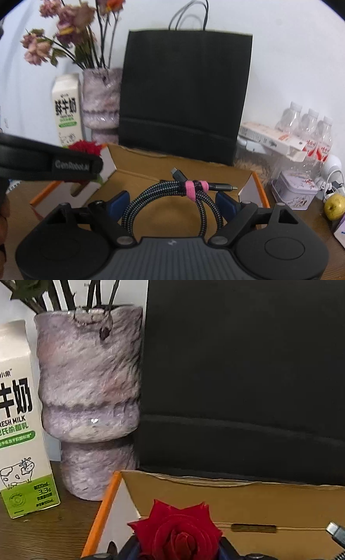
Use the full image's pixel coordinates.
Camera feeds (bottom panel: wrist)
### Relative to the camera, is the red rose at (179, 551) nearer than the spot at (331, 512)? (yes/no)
Yes.

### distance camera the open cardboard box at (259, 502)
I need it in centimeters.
31.3 centimeters.

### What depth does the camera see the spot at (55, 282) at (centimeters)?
29.4 centimeters.

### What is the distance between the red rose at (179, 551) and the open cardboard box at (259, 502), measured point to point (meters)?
0.215 meters.

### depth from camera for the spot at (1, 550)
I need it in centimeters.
27.2 centimeters.

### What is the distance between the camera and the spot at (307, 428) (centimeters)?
29.2 centimeters.

